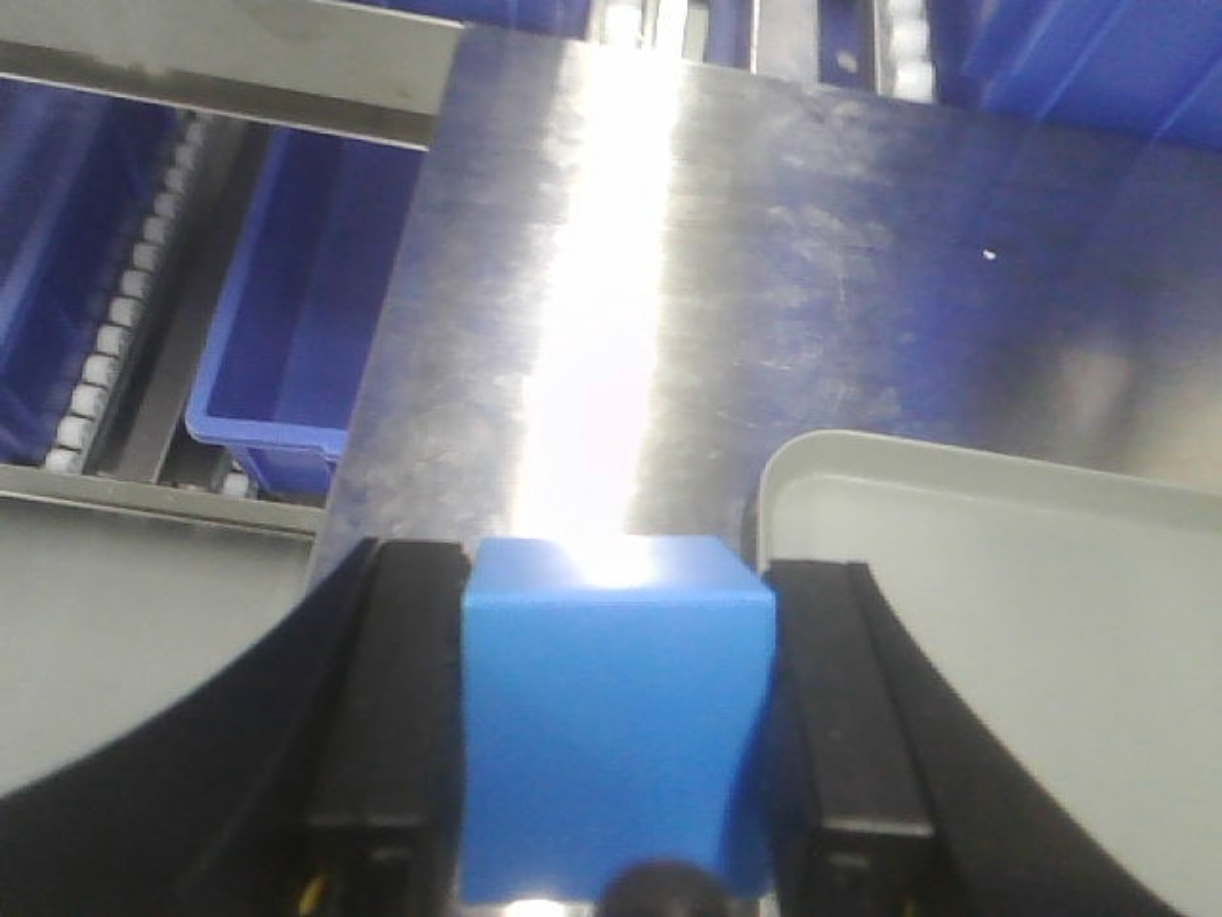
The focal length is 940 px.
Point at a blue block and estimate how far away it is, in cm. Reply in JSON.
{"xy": [617, 658], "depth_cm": 10.1}
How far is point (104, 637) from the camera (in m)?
0.978
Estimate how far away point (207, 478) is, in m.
0.878
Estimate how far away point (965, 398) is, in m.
0.362
